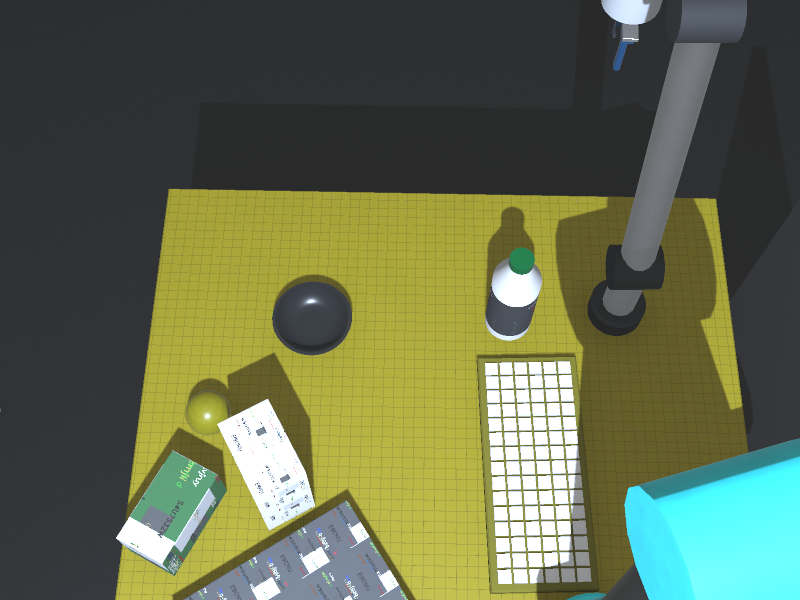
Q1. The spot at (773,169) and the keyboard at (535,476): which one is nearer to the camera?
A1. keyboard at (535,476)

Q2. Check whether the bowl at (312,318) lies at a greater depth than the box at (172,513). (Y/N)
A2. Y

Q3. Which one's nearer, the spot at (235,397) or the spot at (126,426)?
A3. spot at (235,397)

